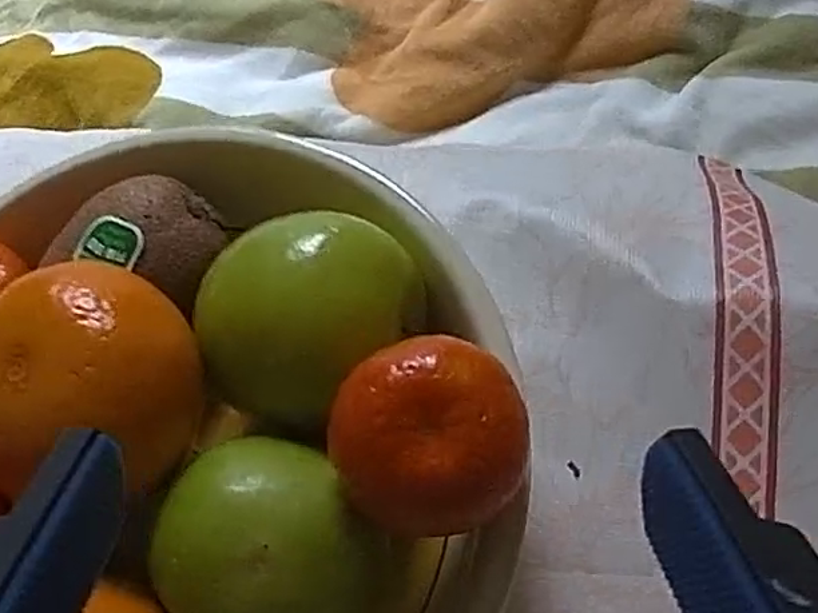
Within the camera frame, is the small mandarin situated up or down from the bowl near (x=469, y=278)?
Down
Given a 2.2 inches finger opening, is the small mandarin narrow enough? True or false?
True
